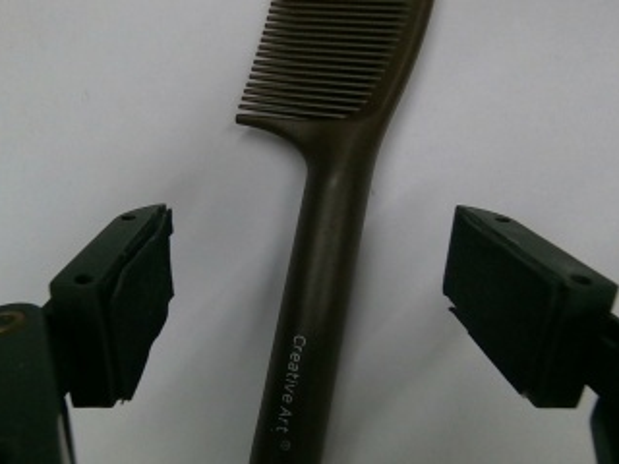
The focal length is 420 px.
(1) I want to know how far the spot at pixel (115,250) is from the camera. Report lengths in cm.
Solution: 7.5 cm.
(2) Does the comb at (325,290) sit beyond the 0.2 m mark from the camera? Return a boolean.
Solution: False
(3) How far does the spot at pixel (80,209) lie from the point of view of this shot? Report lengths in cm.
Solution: 13.7 cm.
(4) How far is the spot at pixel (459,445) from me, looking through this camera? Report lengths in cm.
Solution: 11.9 cm.
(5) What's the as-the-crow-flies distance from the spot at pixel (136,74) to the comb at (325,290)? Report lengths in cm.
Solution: 9.9 cm.
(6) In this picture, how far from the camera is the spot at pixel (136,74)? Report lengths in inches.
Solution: 5.6 in.
